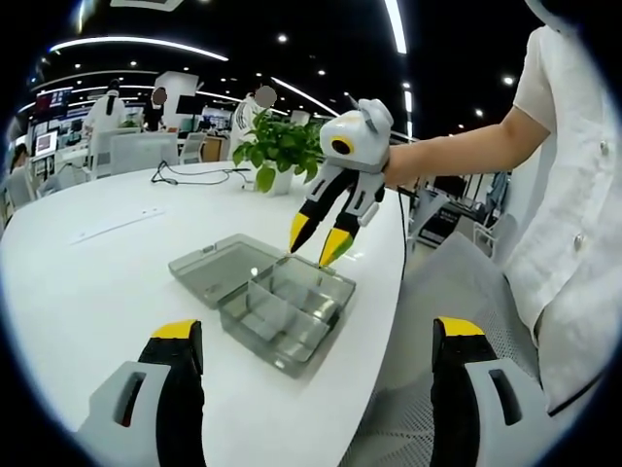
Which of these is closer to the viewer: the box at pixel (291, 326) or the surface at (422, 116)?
The box at pixel (291, 326) sits closer.
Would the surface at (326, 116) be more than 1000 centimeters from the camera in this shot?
Nope
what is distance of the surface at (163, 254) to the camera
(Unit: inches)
I'd say 12 inches.
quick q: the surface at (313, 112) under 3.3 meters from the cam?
Nope
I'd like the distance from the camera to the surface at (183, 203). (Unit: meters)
Approximately 0.50 meters.
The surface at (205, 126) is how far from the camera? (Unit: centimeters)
423 centimeters.
